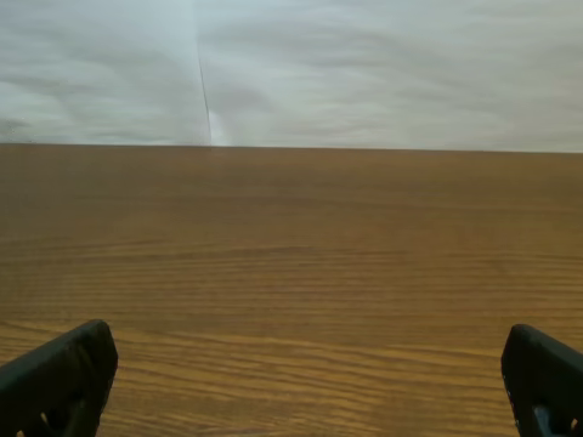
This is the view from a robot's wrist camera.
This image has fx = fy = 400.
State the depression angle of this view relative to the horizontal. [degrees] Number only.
33
